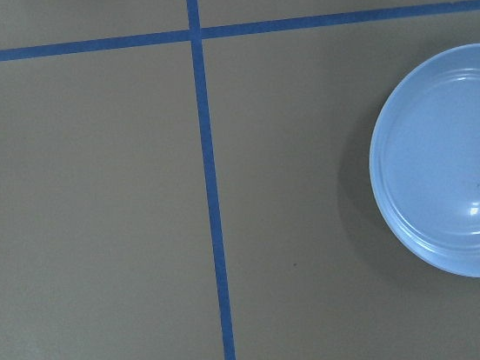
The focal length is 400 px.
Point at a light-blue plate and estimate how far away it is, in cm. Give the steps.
Location: (424, 149)
Opposite edges: (424, 62), (424, 260)
Apparent size = 260 − 62 = 198 px
Real size ≈ 17.3 cm
Depth = focal length × real size / apparent size = 400 × 17.3 / 198 = 34.9 cm
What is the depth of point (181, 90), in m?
0.367
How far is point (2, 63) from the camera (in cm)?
36.6
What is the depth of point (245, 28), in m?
0.365
